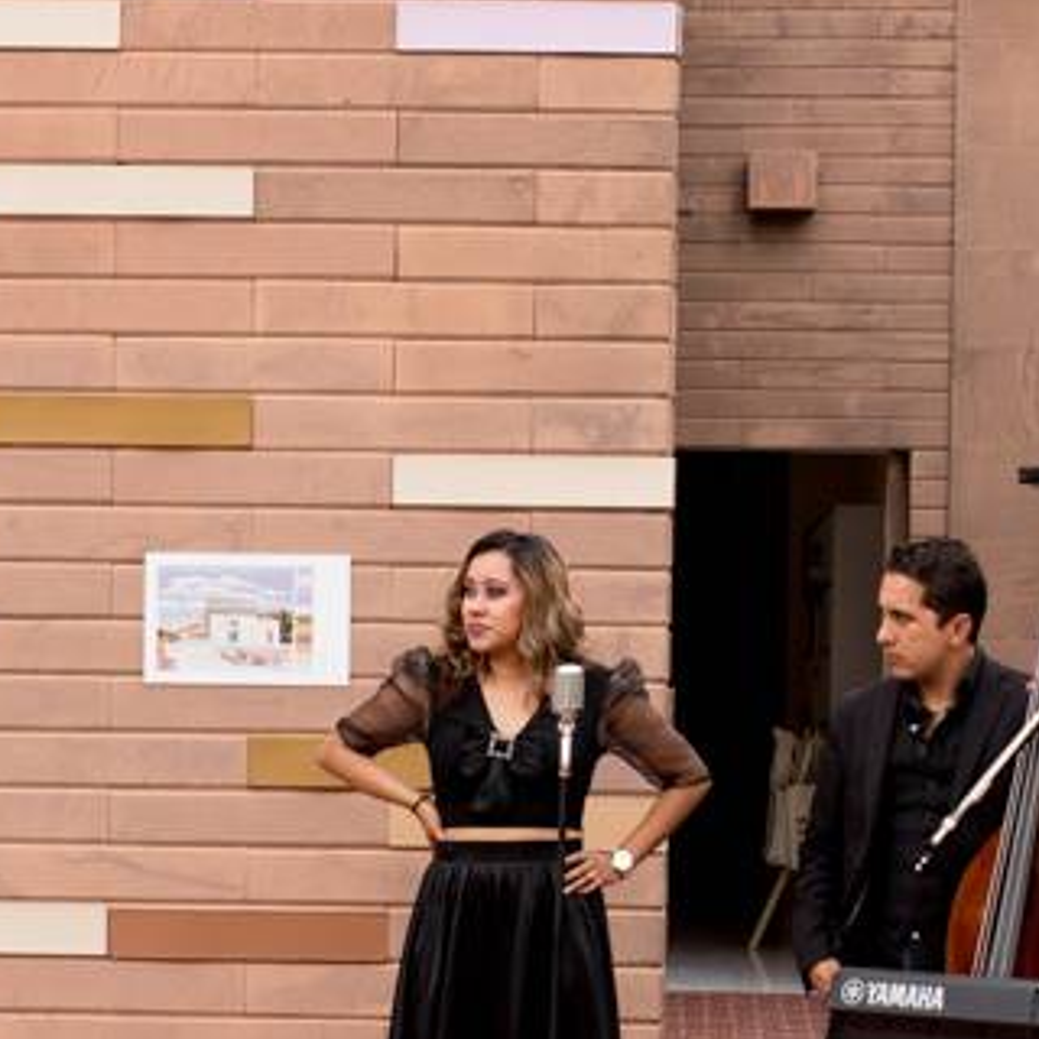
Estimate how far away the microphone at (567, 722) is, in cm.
656.6
